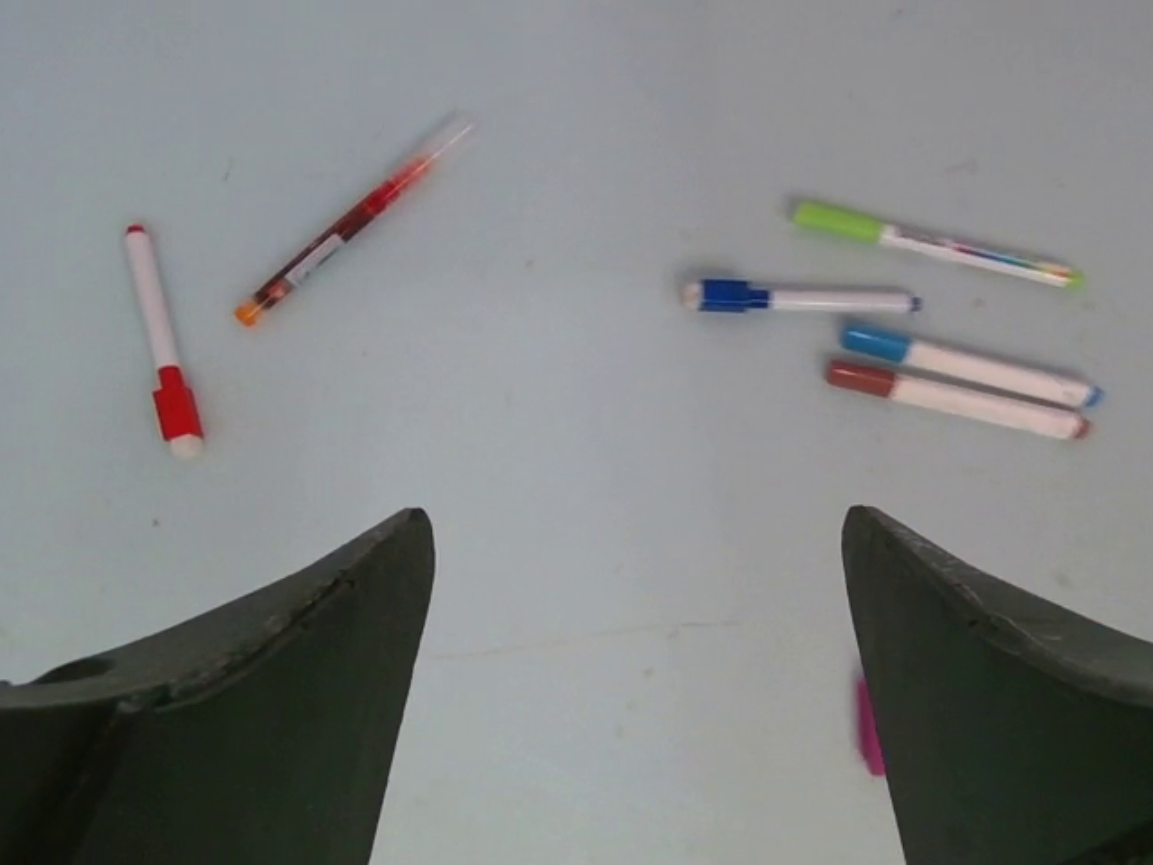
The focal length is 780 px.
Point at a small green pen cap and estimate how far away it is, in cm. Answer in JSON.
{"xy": [817, 217], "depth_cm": 36.7}
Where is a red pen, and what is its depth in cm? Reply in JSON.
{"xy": [328, 242], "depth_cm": 35.7}
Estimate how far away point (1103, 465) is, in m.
0.36
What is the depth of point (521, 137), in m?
0.38
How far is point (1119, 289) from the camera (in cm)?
37.7
